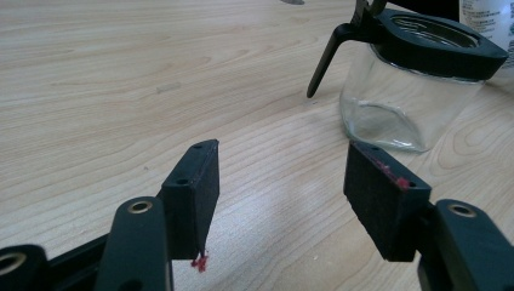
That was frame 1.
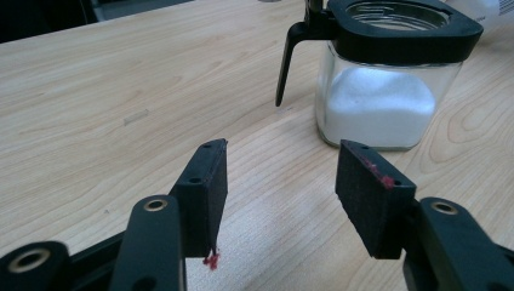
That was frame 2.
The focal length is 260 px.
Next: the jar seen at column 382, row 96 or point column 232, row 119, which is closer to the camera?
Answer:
the jar seen at column 382, row 96
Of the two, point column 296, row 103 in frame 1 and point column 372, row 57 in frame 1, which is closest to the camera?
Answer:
point column 372, row 57 in frame 1
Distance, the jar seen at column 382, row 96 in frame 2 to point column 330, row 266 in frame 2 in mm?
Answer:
about 103 millimeters
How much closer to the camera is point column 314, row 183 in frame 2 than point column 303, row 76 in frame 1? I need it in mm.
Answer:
108 millimeters
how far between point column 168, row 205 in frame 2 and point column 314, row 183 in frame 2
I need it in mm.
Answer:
about 115 millimeters
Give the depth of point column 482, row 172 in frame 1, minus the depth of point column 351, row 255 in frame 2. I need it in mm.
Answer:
67 millimeters
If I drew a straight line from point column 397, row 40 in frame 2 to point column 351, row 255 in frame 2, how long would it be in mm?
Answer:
about 110 millimeters
